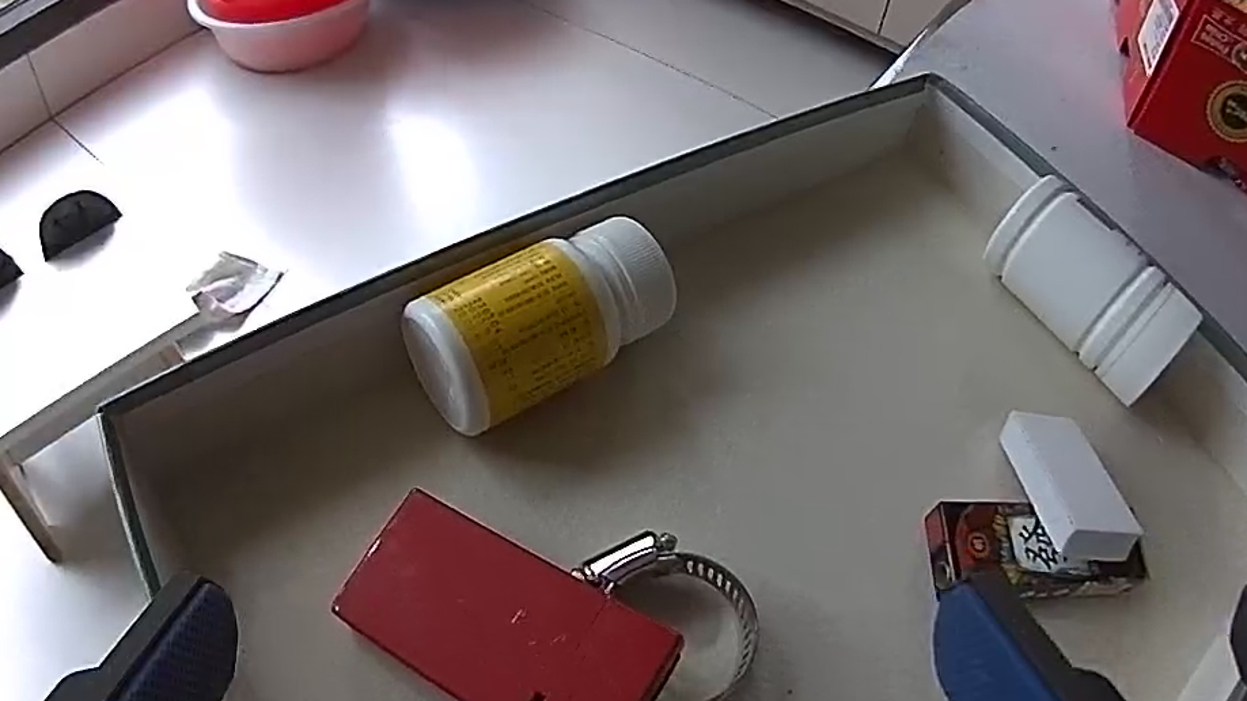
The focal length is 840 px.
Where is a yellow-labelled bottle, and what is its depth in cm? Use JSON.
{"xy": [531, 341], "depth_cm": 19.0}
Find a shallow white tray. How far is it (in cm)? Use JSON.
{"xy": [1182, 572], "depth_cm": 19.3}
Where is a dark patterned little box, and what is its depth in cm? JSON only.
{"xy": [980, 545], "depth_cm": 18.2}
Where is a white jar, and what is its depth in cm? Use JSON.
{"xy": [1088, 287], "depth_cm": 21.6}
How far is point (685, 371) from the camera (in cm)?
22.2
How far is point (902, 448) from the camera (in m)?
0.212
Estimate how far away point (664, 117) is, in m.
1.191
